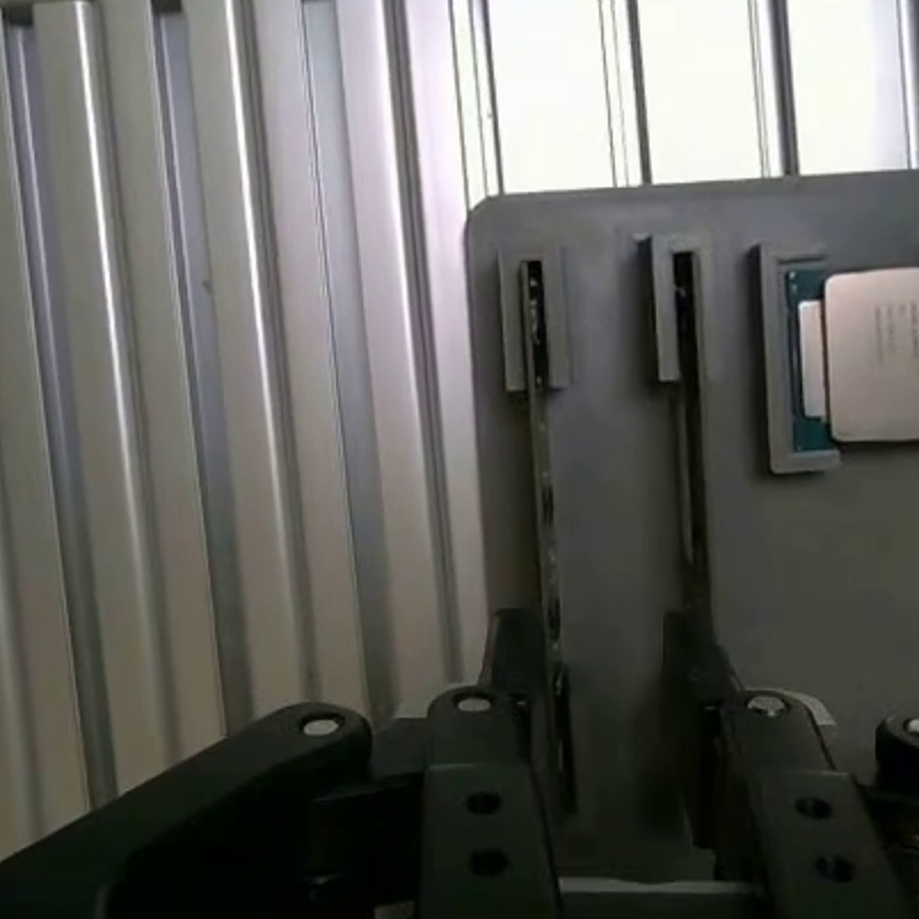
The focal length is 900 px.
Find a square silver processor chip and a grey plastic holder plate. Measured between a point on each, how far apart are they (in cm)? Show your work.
Square silver processor chip: pixel (901, 330), depth ~ 22.0 cm
Grey plastic holder plate: pixel (901, 577), depth ~ 23.7 cm
Gap in the image plane ~ 6.5 cm
Depth gap = 23.7 - 22.0 = 1.7 cm
Distance = sqrt(gap in the image plane**2 + depth gap**2) = sqrt(6.5**2 + 1.7**2) = 6.7 cm
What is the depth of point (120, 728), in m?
0.246
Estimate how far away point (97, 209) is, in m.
0.243
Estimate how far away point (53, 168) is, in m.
0.243
